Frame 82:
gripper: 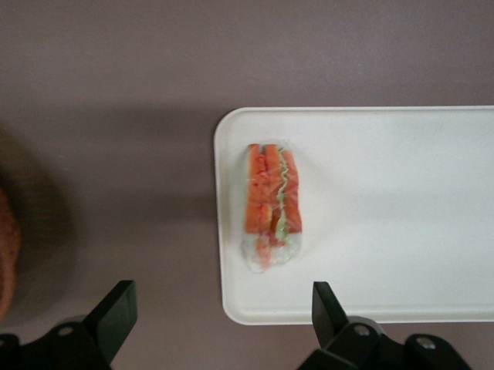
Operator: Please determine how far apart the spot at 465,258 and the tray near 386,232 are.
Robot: Best guess: 4.2 inches.
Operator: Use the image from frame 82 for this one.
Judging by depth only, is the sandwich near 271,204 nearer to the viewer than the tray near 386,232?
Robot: Yes.
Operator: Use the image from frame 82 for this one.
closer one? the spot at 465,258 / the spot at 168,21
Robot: The spot at 168,21 is in front.
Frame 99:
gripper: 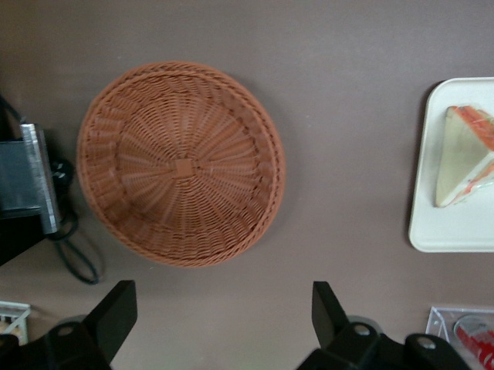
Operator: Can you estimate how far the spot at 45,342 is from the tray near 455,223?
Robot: 21.6 inches or so.
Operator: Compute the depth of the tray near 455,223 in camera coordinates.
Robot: The tray near 455,223 sits about 18.8 inches away.
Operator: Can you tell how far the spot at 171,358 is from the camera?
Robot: 23.0 inches from the camera.
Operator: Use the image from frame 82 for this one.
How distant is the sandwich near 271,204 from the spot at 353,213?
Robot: roughly 5.4 inches
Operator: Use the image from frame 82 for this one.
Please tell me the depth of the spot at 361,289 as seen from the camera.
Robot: That's 14.7 inches.
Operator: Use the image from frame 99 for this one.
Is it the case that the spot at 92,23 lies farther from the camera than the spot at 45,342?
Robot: Yes.
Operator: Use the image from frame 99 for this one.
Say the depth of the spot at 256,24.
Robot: 16.0 inches from the camera.
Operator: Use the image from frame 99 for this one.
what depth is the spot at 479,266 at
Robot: Close to 19.6 inches.
